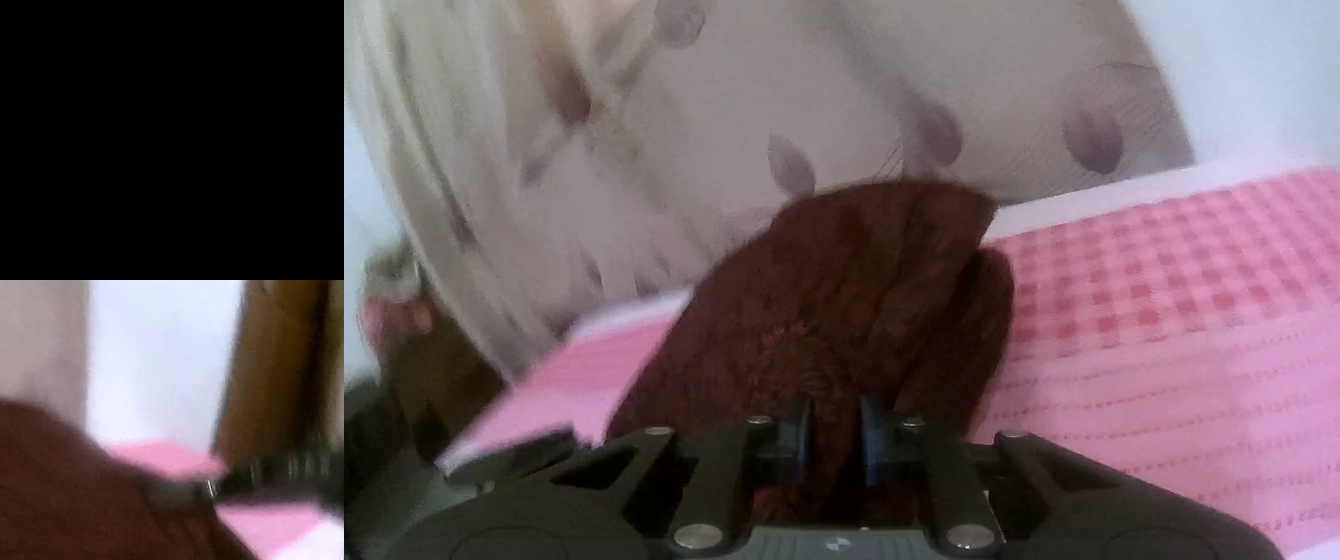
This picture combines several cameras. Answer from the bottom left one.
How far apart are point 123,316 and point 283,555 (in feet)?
1.393

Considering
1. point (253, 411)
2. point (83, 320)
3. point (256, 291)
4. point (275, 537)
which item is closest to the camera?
point (275, 537)

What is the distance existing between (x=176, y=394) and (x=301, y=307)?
21.06 inches

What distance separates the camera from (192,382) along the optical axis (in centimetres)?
78.4

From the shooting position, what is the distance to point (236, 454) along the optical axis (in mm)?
985

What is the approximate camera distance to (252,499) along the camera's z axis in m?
0.172

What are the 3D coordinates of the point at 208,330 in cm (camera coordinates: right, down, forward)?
(7.5, -17.9, 77.1)

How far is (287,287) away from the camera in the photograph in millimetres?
960

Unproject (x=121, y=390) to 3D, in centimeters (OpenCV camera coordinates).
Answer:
(-8.2, -4.9, 65.1)

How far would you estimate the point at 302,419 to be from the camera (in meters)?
1.200

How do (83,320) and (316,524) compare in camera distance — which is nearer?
(316,524)

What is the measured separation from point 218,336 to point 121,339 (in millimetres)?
259

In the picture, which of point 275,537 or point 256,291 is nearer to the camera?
point 275,537

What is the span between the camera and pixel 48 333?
0.513 metres

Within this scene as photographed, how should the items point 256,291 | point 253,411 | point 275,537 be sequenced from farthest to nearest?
1. point 253,411
2. point 256,291
3. point 275,537

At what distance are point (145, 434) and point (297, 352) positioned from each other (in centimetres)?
59.3

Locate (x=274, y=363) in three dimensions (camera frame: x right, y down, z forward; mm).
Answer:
(270, -151, 1002)

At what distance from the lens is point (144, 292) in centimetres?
62.5

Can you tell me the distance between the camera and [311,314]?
1.089m

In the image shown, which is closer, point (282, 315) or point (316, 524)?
point (316, 524)

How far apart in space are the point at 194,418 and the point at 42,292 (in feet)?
1.416

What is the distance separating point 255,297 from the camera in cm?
86.3

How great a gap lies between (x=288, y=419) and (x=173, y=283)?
0.643m
